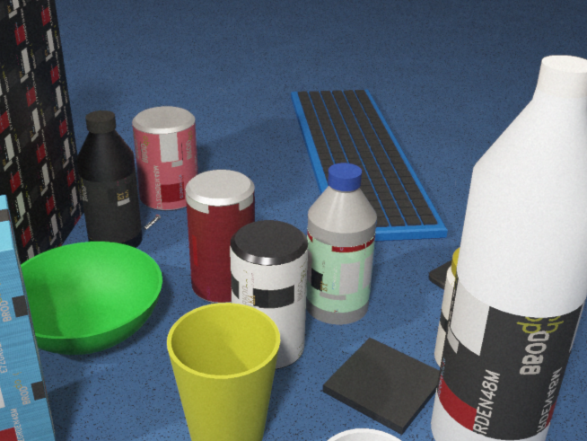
Prompt: Distance between the cup near column 231, row 399 and the bottle near column 109, row 183 please
Report lengths in cm. A rough figure will do.
Response: 32 cm

Prompt: Which is the more faraway one, the bottle near column 109, row 183 or the cup near column 231, row 399?
Response: the bottle

Prompt: Tell me how much more distant the can near column 164, row 156 is than pixel column 203, row 225. Report lengths in cm. A rough figure will do.
Response: 16 cm

Prompt: What distance separates the tile near column 383, row 384 from the camera (cm)? A rough figure will do.
Response: 62 cm

Prompt: At what distance from the camera does pixel column 272, row 240 appear (cm)? A rough figure will do.
Response: 60 cm

Prompt: Distance of pixel column 558, row 405 from the lens (cm)? A rough figure will do.
Response: 62 cm

Prompt: Of pixel column 96, row 34 and pixel column 524, row 380, which has the smaller depth?
Response: pixel column 524, row 380

